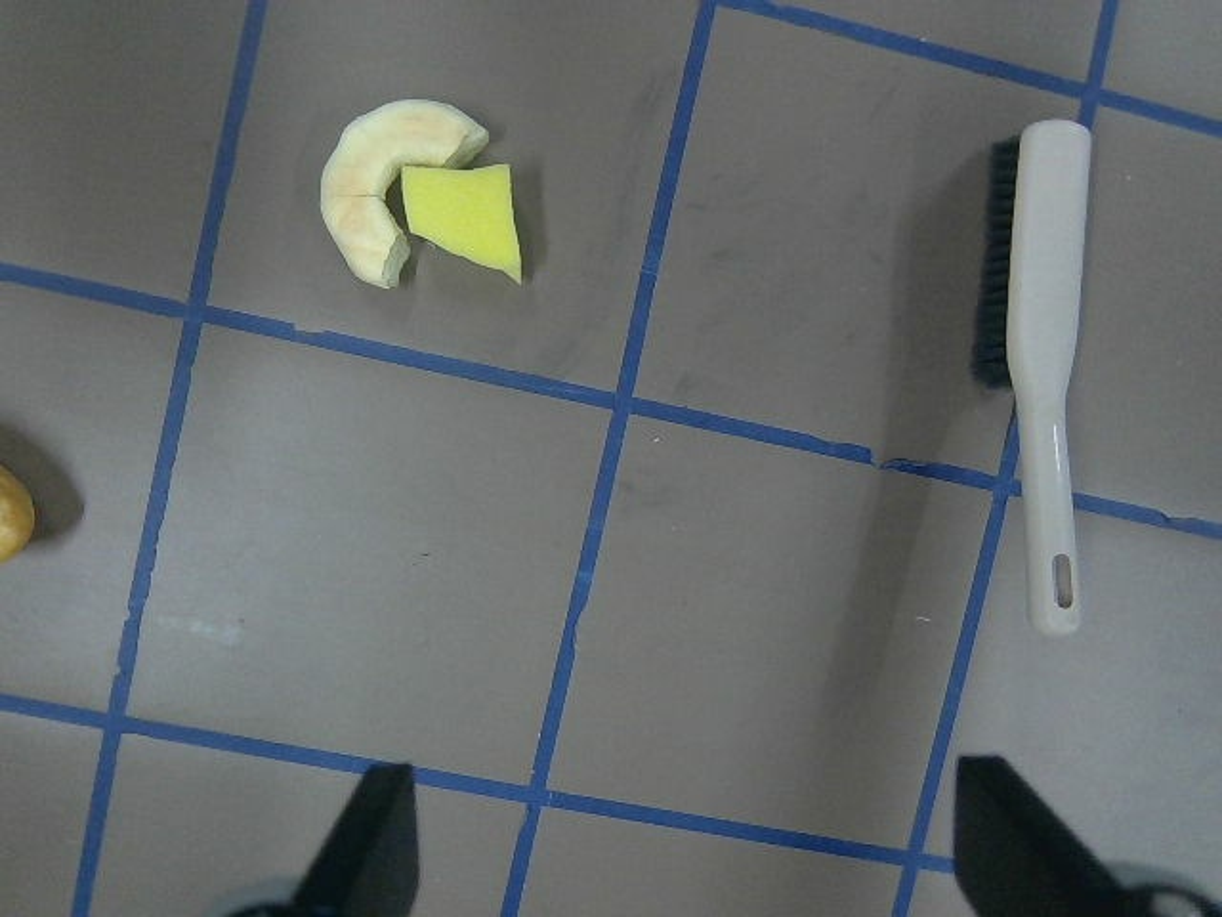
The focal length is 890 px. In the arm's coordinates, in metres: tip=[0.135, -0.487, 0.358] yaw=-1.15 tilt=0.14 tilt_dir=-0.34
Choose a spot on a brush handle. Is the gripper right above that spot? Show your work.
Brush handle: pixel (1054, 148)
Spot straight below the gripper: (583, 560)
Gap right in the picture ≈ 0.255 m
Gap up in the picture ≈ 0.220 m
Picture right, in the arm's axes = (cos(yaw), sin(yaw)) = (cos(-1.15), sin(-1.15)) = (0.408, -0.913)
Picture up, in the arm's axes = (-sin(yaw), cos(yaw)) = (0.913, 0.408)
Move = gap right · picture right + gap up · picture up = 0.255 · (0.408, -0.913) + 0.220 · (0.913, 0.408) = (0.305, -0.143) m
Goal = tip + move = (0.135, -0.487) + (0.305, -0.143) = (0.440, -0.630) m
Length of the move = √(0.305² + (-0.143)²) = 0.337 m
Lined up (within 0.02 m)? 0.337 ≥ 0.02, so no
